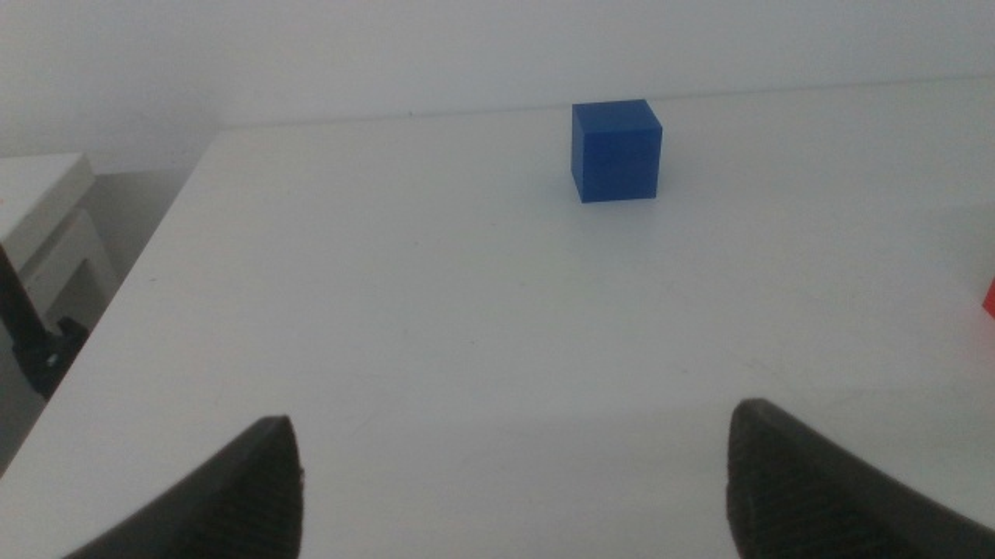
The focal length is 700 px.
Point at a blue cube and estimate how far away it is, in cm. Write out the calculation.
Pixel: (616, 126)
Edges: (614, 101), (620, 199)
Apparent size = sqrt((620 - 614)^2 + (199 - 101)^2) = 98 px
True size ≈ 6.5 cm
Distance = focal length * true size / apparent size = 700 * 6.5 / 98 = 46.4 cm
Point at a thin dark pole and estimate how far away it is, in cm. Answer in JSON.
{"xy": [22, 326], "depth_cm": 41.6}
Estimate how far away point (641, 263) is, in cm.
41.2
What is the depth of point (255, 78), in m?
0.585
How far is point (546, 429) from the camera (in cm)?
31.1
